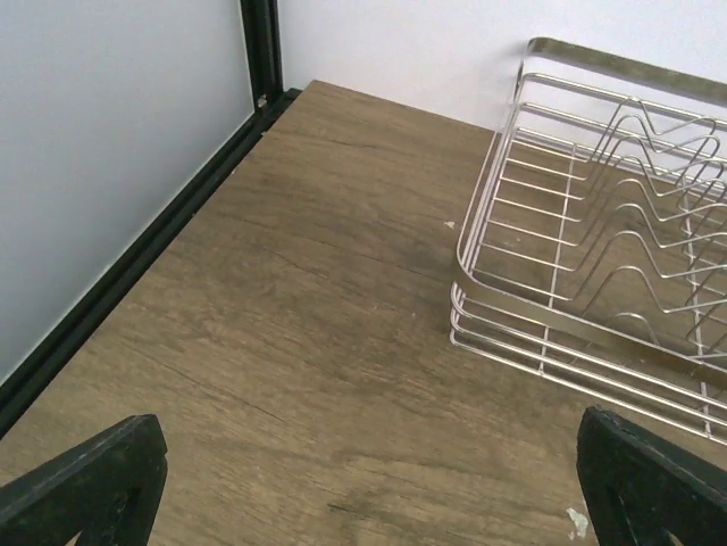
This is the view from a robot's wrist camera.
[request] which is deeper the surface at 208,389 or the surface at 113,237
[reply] The surface at 113,237.
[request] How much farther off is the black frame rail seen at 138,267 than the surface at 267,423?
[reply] Approximately 9.5 centimetres.
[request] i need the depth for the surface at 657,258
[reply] Approximately 40.5 centimetres.
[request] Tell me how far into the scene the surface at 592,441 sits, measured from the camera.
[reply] Approximately 8.8 centimetres.
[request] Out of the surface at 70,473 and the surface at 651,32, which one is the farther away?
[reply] The surface at 651,32.
